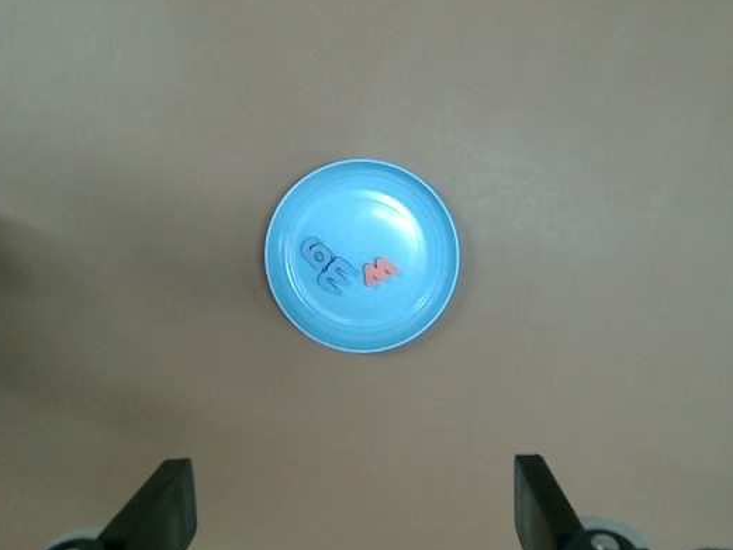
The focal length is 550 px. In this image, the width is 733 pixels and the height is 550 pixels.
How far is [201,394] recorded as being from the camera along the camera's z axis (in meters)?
0.605

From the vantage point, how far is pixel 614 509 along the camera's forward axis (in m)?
0.598

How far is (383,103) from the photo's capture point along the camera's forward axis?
1.823 feet

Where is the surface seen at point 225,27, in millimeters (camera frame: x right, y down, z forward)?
(-143, -253, 554)

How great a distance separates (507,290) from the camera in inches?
22.57

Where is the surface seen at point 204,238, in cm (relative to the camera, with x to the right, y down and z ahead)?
(-17.0, -3.9, 58.3)

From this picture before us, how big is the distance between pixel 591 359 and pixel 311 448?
32.1 cm

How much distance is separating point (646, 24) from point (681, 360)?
13.97 inches

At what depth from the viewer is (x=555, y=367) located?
0.581 metres

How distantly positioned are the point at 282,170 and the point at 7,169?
29.0 centimetres

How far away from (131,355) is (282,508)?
238 millimetres

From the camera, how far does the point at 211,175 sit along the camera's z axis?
57.4 cm

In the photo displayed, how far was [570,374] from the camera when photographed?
58.1 centimetres

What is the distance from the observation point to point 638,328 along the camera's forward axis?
1.873 ft

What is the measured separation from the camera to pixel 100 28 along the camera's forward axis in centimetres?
56.1

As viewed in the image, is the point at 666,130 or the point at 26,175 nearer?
the point at 666,130

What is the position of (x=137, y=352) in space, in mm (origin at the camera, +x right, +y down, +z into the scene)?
(-249, 84, 603)

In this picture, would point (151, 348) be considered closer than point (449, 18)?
No

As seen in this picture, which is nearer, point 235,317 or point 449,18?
point 449,18

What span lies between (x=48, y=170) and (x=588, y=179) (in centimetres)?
56.7

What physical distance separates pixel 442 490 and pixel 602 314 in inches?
10.30
